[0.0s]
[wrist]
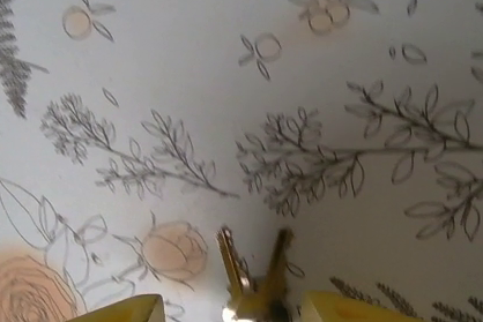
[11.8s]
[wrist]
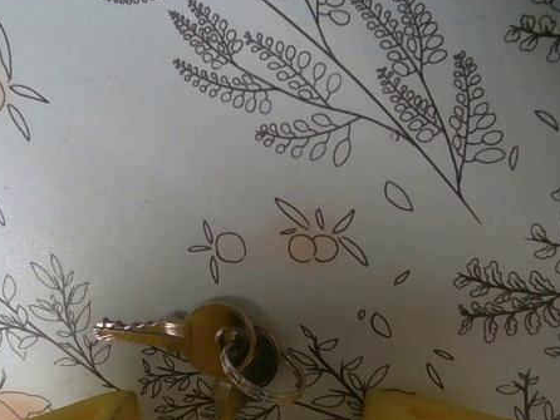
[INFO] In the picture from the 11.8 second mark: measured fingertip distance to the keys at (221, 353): 0.6 in.
